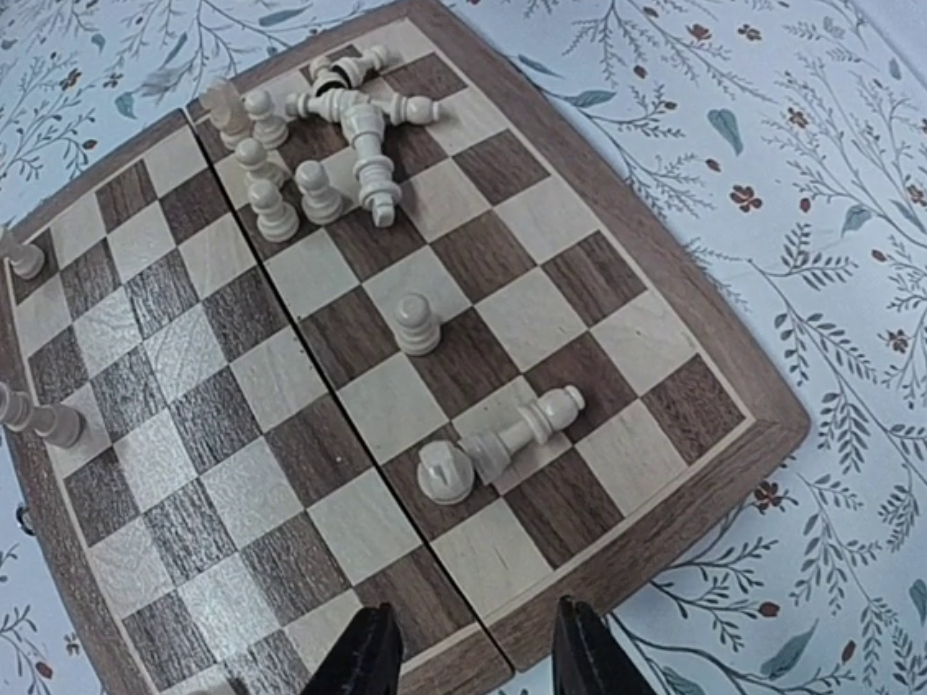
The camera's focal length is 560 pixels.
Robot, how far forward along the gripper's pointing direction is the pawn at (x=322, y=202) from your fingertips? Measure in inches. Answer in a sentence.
Depth-wise, along the approach, the pawn at (x=322, y=202) lies in front of the fingers by 5.7 inches.
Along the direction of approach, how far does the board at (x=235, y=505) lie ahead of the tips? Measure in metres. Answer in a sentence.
Only counting the approach direction, the board at (x=235, y=505) is forward of the fingertip plane by 0.075 metres.
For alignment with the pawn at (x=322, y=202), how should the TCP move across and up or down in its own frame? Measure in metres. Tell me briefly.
Move 0.055 metres to the left and 0.049 metres up.
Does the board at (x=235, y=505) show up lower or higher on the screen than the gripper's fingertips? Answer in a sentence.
In the picture, the board at (x=235, y=505) appears higher than the gripper's fingertips.
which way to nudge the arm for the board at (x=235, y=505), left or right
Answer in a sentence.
Relative to my fingers, the board at (x=235, y=505) is on my left.
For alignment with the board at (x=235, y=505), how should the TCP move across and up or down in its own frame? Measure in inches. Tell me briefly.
Go 3.2 inches to the left and 1.6 inches down.
